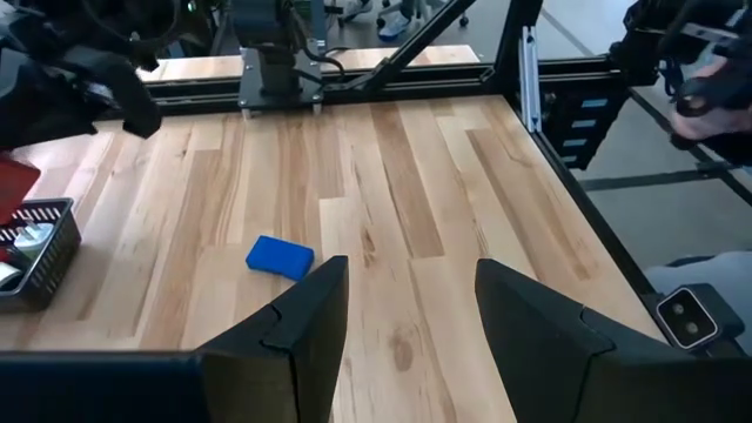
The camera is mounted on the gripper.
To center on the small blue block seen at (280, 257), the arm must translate left.
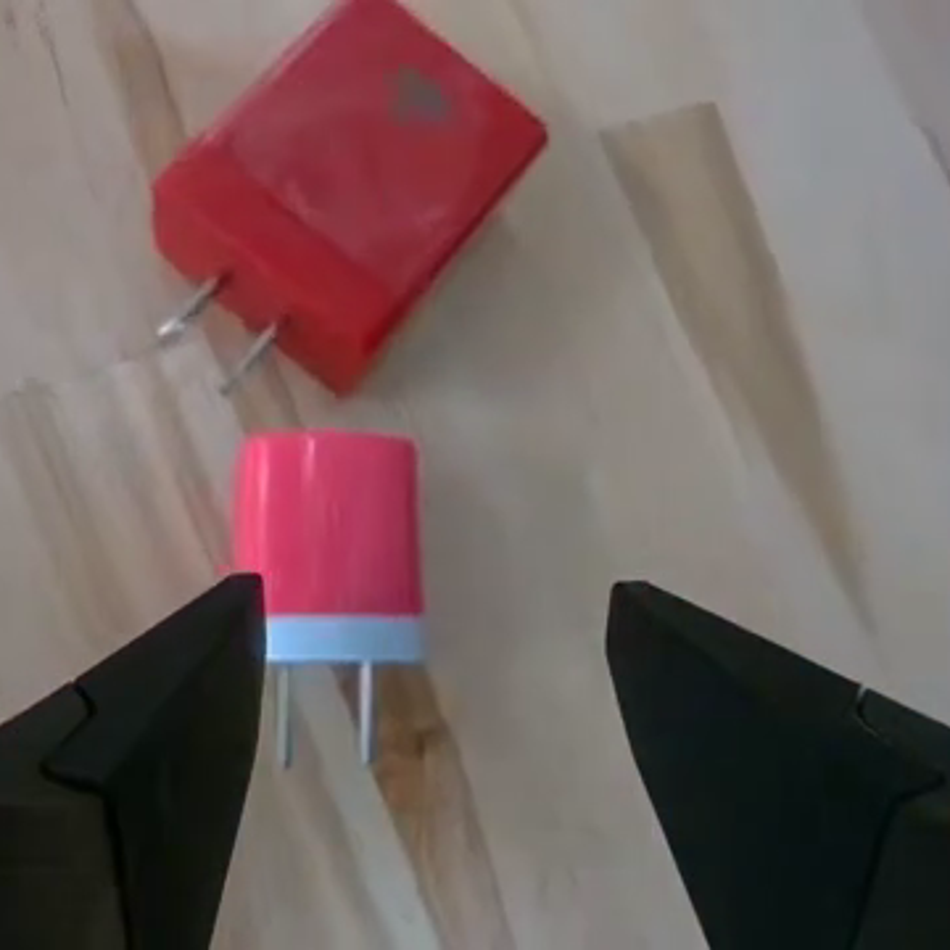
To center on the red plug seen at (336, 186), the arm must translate left.
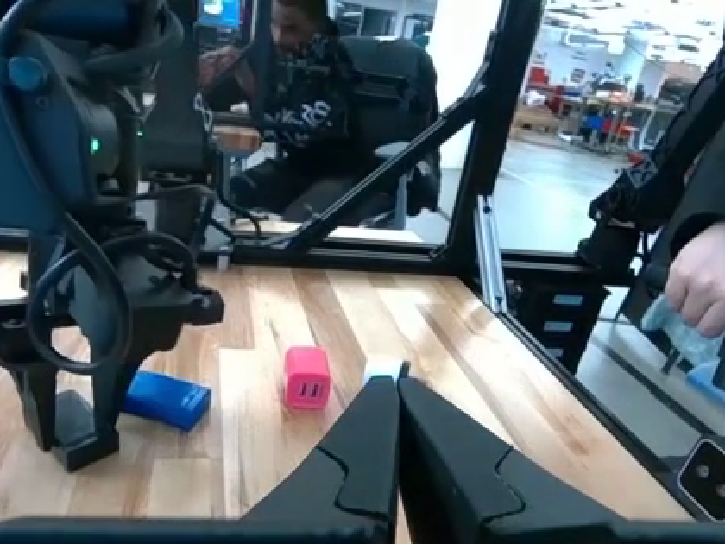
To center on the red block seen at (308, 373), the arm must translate left.
